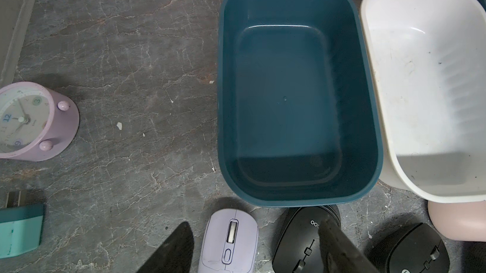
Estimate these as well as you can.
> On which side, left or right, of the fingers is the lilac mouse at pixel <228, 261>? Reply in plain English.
Hmm, left.
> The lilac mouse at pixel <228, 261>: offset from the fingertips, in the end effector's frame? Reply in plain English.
Move the gripper 28 mm to the left, 114 mm down and 55 mm forward.
